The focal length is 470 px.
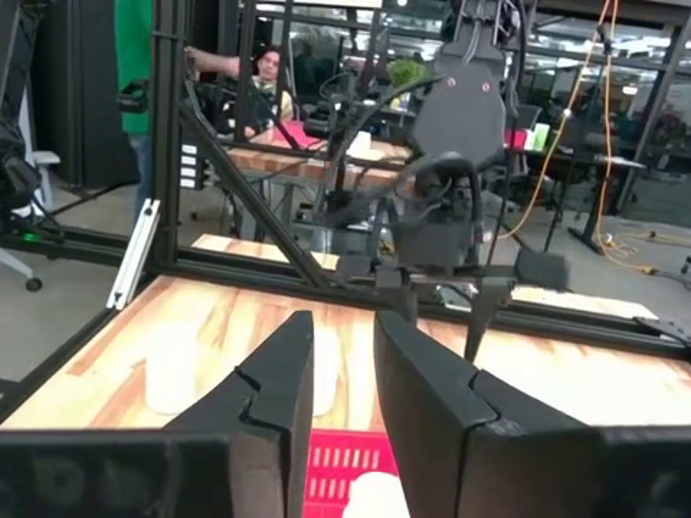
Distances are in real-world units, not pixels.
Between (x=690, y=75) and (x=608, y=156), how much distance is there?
1.12 meters

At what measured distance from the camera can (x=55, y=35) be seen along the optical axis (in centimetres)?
271.6

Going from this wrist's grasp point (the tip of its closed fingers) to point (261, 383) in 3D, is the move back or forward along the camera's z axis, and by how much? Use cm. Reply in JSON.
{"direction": "back", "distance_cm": 4.1}

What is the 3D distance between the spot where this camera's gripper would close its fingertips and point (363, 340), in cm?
46.1

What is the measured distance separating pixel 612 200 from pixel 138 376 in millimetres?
5132

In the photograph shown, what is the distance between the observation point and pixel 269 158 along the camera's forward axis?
65.43 inches

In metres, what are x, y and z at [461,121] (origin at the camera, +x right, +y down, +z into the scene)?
(0.079, -0.095, 0.329)

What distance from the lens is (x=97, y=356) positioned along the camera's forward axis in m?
0.45

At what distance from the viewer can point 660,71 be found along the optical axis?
14.363ft

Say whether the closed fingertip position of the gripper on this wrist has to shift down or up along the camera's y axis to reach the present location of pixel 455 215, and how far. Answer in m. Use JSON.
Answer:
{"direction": "up", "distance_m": 0.051}

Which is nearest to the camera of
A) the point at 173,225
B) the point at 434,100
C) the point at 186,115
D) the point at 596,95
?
the point at 434,100

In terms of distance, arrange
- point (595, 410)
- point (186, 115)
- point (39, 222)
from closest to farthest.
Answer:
point (595, 410) < point (186, 115) < point (39, 222)

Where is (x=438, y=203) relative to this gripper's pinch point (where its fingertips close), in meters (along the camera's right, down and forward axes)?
(0.066, -0.059, 0.245)

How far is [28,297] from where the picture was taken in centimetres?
209.8

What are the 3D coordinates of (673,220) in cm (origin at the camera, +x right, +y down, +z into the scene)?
(316.0, -36.9, 474.0)

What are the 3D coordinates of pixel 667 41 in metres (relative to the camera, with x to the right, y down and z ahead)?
(2.831, -1.925, 4.304)

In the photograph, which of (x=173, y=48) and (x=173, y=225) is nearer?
(x=173, y=48)

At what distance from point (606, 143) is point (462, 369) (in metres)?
4.83

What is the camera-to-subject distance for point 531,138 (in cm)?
413.7

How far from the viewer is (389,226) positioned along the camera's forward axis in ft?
1.27

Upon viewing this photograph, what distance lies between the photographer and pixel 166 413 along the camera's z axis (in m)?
0.39

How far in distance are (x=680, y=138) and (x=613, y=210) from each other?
0.82 meters

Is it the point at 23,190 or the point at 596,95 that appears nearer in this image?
the point at 23,190

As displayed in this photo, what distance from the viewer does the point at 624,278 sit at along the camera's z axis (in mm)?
3569

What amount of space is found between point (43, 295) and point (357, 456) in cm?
231.1

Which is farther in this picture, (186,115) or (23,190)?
(23,190)
